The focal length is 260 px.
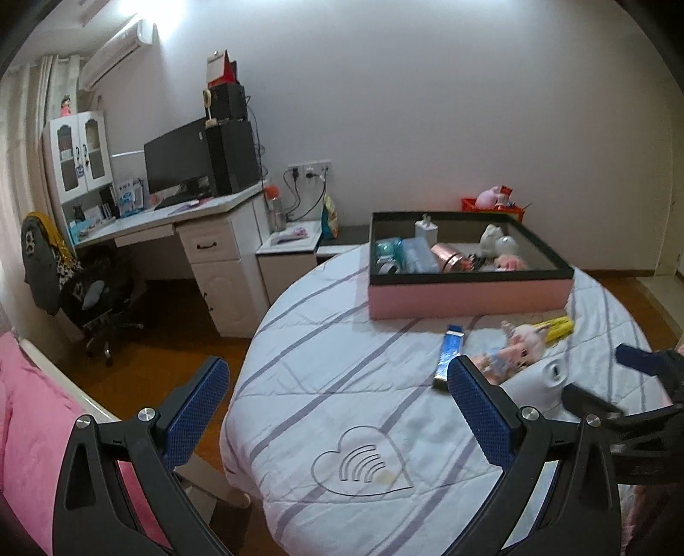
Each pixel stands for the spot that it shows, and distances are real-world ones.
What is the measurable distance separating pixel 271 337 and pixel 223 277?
3.148 ft

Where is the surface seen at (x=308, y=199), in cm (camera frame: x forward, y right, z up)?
(141.6, -15.0, 45.6)

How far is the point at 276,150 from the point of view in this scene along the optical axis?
51.30 inches

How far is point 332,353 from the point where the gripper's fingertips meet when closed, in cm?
12.8

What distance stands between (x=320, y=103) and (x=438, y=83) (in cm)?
63.6

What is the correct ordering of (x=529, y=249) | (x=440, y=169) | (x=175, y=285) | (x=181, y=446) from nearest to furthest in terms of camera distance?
1. (x=181, y=446)
2. (x=529, y=249)
3. (x=440, y=169)
4. (x=175, y=285)

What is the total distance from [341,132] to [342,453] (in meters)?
1.390

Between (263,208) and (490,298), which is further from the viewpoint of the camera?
(263,208)

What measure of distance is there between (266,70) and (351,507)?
5.387ft

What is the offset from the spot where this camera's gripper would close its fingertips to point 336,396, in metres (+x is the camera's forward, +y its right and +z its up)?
(0.077, 0.001, -0.062)

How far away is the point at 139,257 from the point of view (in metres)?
1.835

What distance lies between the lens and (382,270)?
286 millimetres

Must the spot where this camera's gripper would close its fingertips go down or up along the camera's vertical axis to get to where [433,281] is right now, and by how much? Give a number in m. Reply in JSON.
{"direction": "up", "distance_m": 0.035}

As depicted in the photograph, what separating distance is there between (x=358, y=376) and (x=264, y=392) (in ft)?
0.283

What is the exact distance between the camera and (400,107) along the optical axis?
3.635 feet

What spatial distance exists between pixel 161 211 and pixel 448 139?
5.245 feet

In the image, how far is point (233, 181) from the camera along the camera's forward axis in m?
1.103

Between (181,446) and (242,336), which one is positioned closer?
(181,446)

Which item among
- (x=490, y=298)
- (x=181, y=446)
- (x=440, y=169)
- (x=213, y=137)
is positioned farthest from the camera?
(x=440, y=169)

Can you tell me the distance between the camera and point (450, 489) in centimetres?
12.1

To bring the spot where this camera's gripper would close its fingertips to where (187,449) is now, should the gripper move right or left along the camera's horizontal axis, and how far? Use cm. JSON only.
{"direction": "left", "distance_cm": 4.9}

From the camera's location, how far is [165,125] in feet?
4.076

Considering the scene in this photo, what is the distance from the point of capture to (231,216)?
3.282 feet

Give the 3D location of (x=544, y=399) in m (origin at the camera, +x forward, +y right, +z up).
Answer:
(0.132, 0.152, -0.086)

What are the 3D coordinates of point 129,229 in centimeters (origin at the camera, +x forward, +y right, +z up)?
(103.8, -106.8, 26.9)

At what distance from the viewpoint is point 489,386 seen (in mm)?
78

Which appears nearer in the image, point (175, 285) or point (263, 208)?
point (263, 208)
